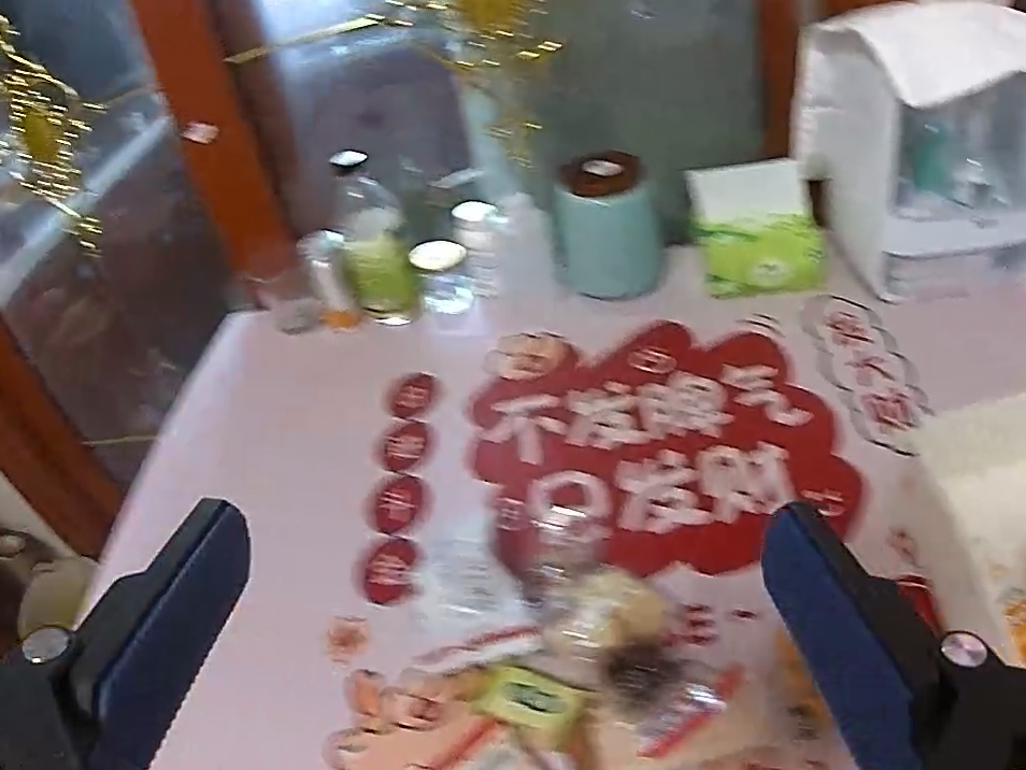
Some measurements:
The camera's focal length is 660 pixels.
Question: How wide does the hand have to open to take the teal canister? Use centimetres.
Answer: 10.4 cm

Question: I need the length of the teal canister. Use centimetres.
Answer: 15.6 cm

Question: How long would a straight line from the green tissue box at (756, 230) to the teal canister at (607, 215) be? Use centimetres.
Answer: 15.9 cm

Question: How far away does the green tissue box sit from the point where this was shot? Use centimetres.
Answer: 64.3 cm

